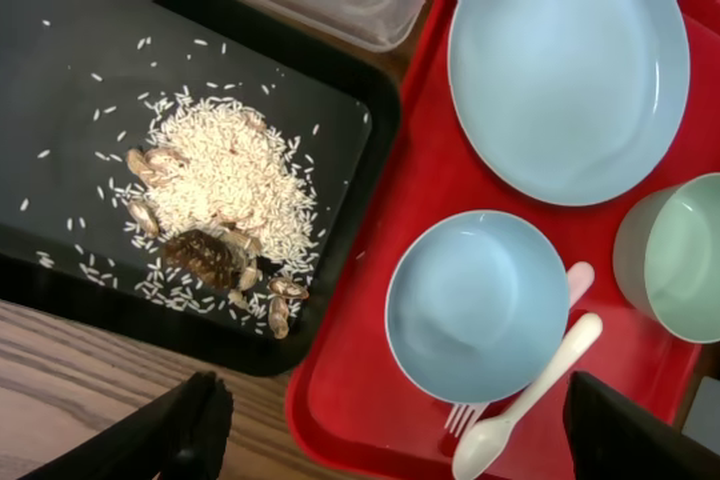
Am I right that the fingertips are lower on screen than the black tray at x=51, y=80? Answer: Yes.
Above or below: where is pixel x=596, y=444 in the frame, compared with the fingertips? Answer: Pixel x=596, y=444 appears below the fingertips in the frame.
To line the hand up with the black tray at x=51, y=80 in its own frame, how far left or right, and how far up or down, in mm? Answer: You'd move 193 mm left and 48 mm up.
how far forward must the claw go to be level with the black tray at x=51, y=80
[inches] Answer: About 7.2 in along the axis.
